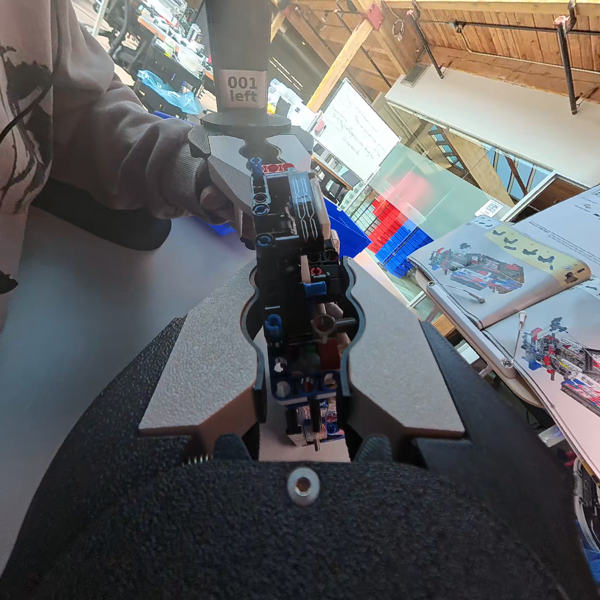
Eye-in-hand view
the point at x=406, y=1 distance to camera: 401.2cm
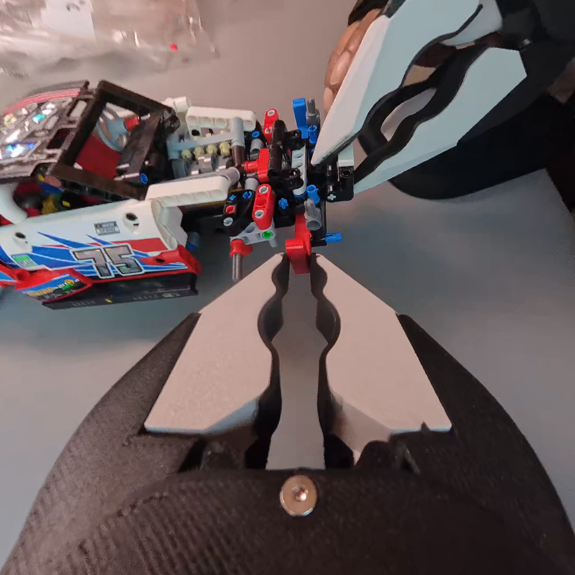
the point at x=529, y=128 distance to camera: 24.5cm
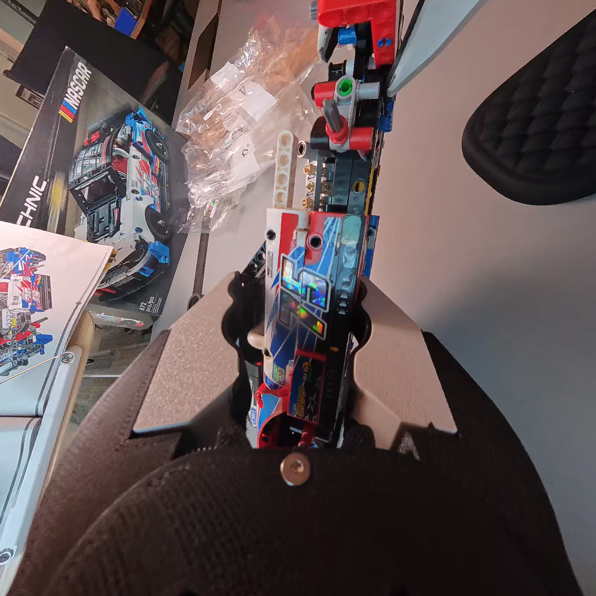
the point at x=0, y=482 distance to camera: 25.5cm
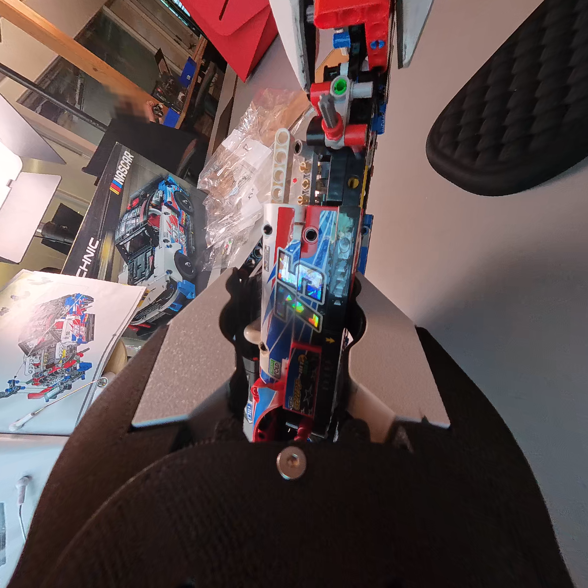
the point at x=506, y=418 distance to camera: 15.6cm
